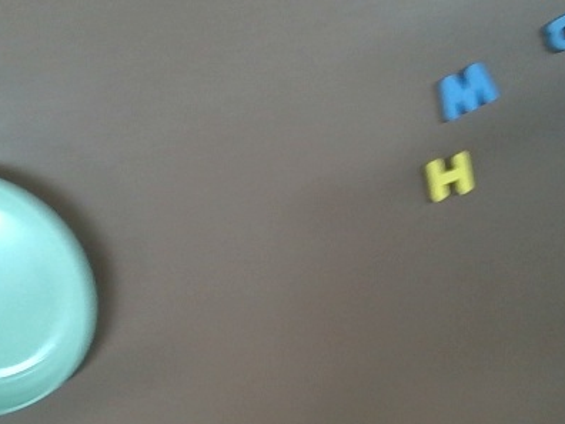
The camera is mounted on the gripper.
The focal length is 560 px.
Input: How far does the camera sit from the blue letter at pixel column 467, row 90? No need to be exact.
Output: ~411 millimetres
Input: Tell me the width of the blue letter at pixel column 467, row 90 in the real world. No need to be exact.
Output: ~40 millimetres
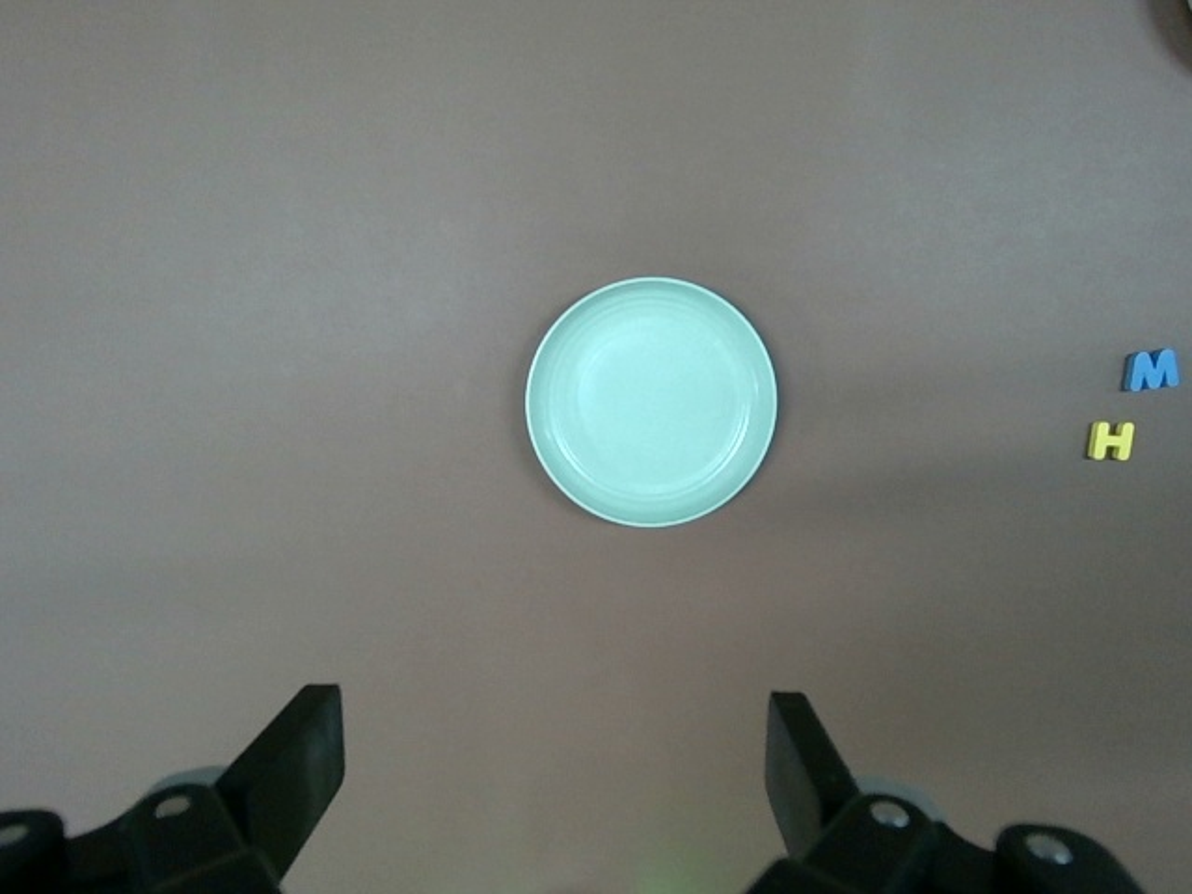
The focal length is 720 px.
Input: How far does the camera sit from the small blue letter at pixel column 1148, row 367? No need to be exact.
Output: ~588 millimetres
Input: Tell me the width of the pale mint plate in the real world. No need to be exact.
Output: ~200 millimetres
